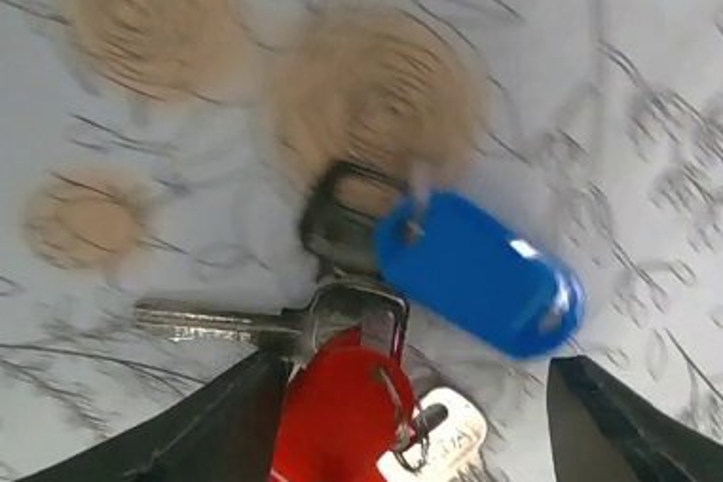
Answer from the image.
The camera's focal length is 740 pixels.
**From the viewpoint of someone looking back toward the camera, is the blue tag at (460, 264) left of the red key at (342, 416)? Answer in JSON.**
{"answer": "yes"}

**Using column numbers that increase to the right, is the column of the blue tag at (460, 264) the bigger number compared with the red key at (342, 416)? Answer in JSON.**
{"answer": "yes"}

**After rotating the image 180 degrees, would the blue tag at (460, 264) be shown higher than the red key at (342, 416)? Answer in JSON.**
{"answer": "no"}

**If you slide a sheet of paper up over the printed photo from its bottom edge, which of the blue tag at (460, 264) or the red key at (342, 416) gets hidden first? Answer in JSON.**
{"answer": "the red key"}

